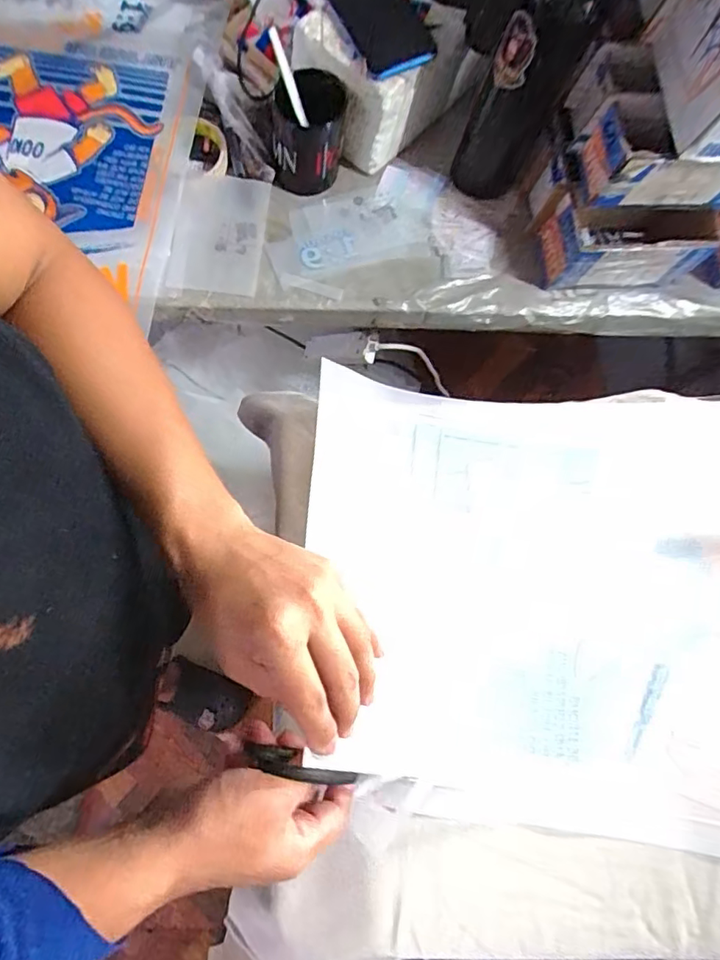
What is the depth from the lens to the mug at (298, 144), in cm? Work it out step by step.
Opposite edges: (314, 68), (297, 195)
True size across the line of sight ~ 14.8 cm
Size in pixels = sqrt((314 - 297)**2 + (195 - 68)**2) = 128 px
Focal length ~ 530 px
Depth = focal length * true size / size in pixels = 530 * 14.8 / 128 = 61.3 cm
